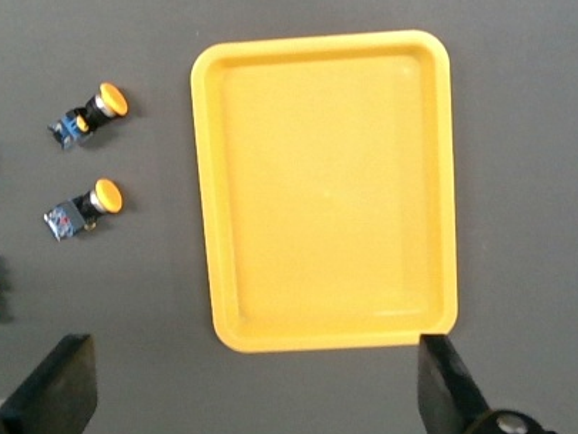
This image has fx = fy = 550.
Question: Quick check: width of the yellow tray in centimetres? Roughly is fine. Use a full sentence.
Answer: The estimated width of the yellow tray is 27 centimetres.

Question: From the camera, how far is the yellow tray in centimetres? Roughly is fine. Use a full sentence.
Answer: Seen from the camera, the yellow tray lies at a depth of 61 centimetres.

